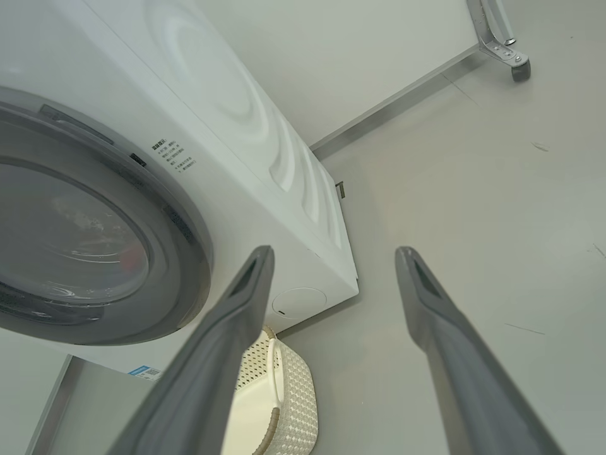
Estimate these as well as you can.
Query: Which would the camera see as farther away: the door at (184,253) or pixel (187,37)?
Result: pixel (187,37)
Query: If I'm looking through this camera, how far away is pixel (488,170), in centimeters?
Result: 66 centimetres
Query: Estimate the distance from the camera to pixel (552,180). Give it in centimeters.
Result: 55 centimetres
Query: is pixel (106,35) behind pixel (262,421) depth-wise
Result: no
Query: Find the depth of pixel (347,306). Give it in centimeters.
Result: 66 centimetres
